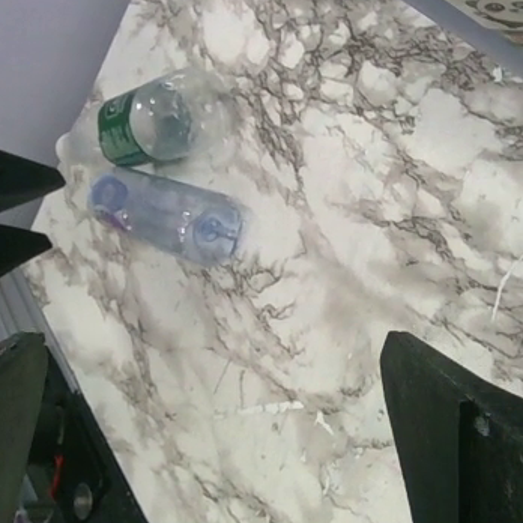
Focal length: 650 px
Question: Would you mind estimating how wide the bottle at (175, 215) is?
Answer: The bottle at (175, 215): about 5.5 cm.

Question: So how far away from us is the green label in this picture?
Answer: That's 54.1 cm.

